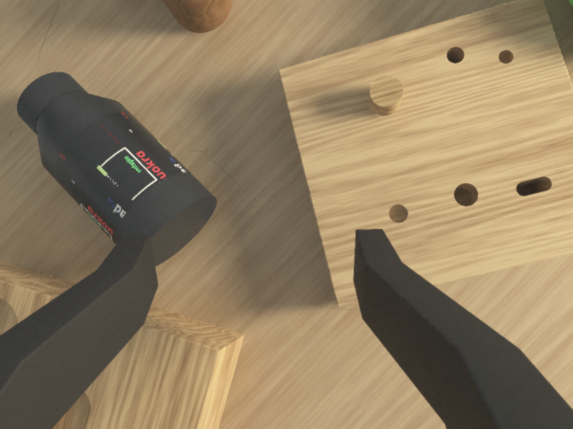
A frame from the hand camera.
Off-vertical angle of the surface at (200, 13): 0 degrees
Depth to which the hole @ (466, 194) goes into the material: 13 millimeters
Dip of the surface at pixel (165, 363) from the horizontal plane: 0 degrees
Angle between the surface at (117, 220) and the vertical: 64 degrees
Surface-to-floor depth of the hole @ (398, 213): 4 millimeters
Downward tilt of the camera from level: 80 degrees
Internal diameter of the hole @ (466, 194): 9 millimeters
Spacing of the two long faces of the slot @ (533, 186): 6 millimeters
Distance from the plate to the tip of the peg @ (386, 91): 12 millimeters
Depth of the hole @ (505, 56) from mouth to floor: 5 millimeters
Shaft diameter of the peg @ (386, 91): 13 millimeters
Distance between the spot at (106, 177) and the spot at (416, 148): 126 millimeters
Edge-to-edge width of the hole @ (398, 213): 8 millimeters
